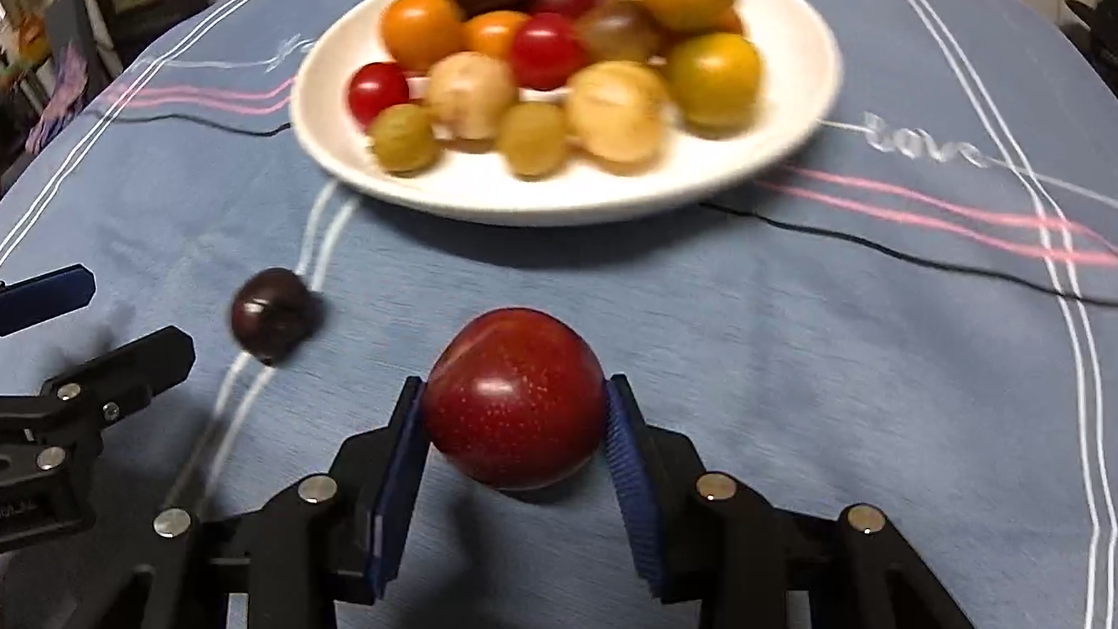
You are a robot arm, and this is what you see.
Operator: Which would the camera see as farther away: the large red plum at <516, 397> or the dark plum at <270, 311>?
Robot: the dark plum
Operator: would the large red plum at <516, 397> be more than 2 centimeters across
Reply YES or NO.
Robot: YES
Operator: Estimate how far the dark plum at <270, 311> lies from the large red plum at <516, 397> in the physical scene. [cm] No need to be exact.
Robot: 10 centimeters
